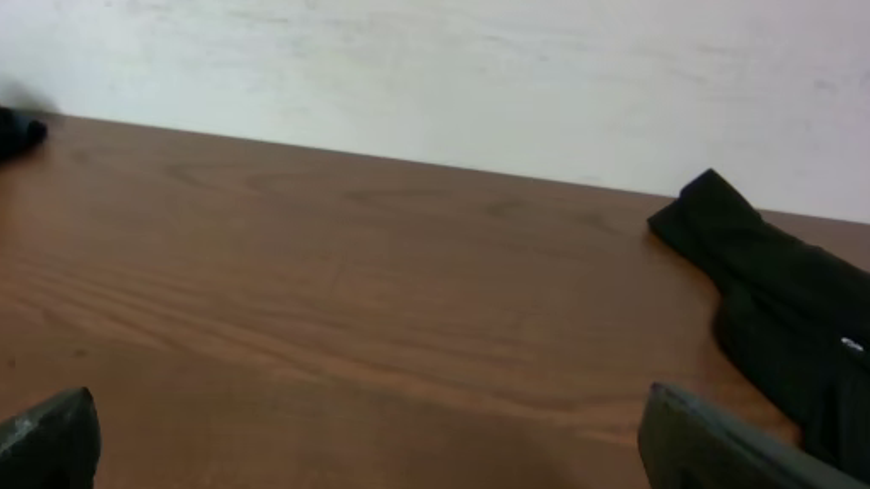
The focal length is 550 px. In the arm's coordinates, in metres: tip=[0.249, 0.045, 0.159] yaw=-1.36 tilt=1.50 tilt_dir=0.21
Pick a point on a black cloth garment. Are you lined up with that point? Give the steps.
Black cloth garment: pixel (814, 322)
Where the gripper would land if it went straight down: below the image
Error right in the image ~ 0.310 m
Error up in the image ~ 0.233 m
Image right, in the arm's axes = (cos(yaw), sin(yaw)) = (cos(-1.36), sin(-1.36)) = (0.209, -0.978)
Image up, in the arm's axes = (-sin(yaw), cos(yaw)) = (0.978, 0.209)
Move = error right * image right + error up * image up = 0.310 * (0.209, -0.978) + 0.233 * (0.978, 0.209) = (0.293, -0.254) m
Goal = tip + move = (0.249, 0.045) + (0.293, -0.254) = (0.542, -0.209) m
Distance to move = sqrt(0.293**2 + (-0.254)**2) = 0.388 m
Lined up (within 0.02 m)? 0.388 >= 0.02, so no
